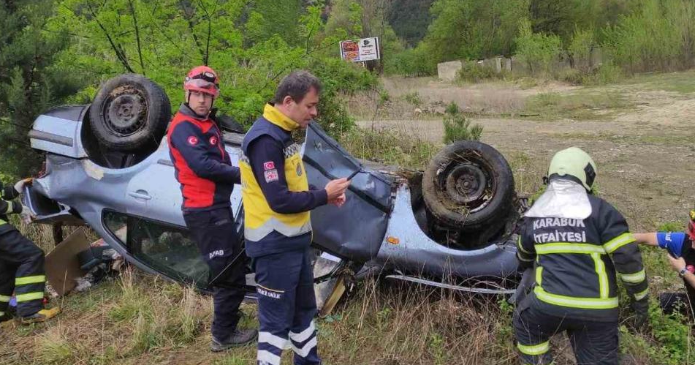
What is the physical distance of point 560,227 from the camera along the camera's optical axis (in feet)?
8.31

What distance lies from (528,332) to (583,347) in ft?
0.86

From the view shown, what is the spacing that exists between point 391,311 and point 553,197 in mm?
1344

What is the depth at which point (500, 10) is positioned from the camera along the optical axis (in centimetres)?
3538

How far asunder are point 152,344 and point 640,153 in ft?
25.3

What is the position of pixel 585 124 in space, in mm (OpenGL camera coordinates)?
(5469, 1325, -12127)

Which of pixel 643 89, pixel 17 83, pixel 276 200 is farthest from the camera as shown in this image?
pixel 643 89

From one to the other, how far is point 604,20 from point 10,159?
44.4 metres

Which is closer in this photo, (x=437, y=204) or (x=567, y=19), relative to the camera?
(x=437, y=204)

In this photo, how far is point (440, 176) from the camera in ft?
12.2

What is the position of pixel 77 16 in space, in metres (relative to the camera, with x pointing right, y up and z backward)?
(-2.80, 1.72, -5.64)

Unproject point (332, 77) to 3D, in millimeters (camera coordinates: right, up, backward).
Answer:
(-274, 1902, -9677)

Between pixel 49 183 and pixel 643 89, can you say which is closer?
pixel 49 183

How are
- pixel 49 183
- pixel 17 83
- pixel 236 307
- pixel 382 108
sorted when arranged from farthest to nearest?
pixel 382 108 > pixel 17 83 > pixel 49 183 > pixel 236 307

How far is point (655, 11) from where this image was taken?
88.8 ft

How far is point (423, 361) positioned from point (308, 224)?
1.11 meters

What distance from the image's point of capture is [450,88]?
85.4 feet

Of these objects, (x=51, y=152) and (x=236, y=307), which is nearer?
(x=236, y=307)

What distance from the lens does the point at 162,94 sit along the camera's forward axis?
13.7 ft

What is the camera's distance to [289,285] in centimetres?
260

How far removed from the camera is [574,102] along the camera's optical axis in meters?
15.8

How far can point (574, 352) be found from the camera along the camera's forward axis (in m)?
2.73

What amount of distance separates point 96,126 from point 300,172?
2302mm
